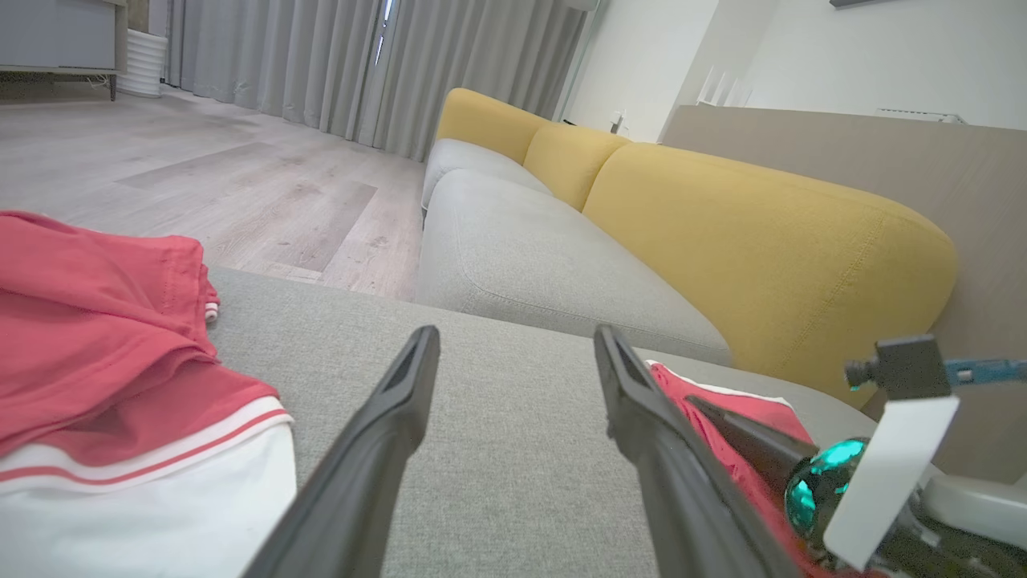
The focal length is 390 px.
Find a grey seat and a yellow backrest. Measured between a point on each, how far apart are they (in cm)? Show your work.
Grey seat: pixel (522, 266), depth ≈ 65.6 cm
Yellow backrest: pixel (811, 266), depth ≈ 68.5 cm
Difference across the image ≈ 51.6 cm
Depth difference = 68.5 − 65.6 = 2.9 cm
Straight-line distance = √(difference across the image² + depth difference²) = √(51.6² + 2.9²) = 51.7 cm
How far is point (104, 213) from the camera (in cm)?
101.1
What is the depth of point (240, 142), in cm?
205.0
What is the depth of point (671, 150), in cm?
127.1
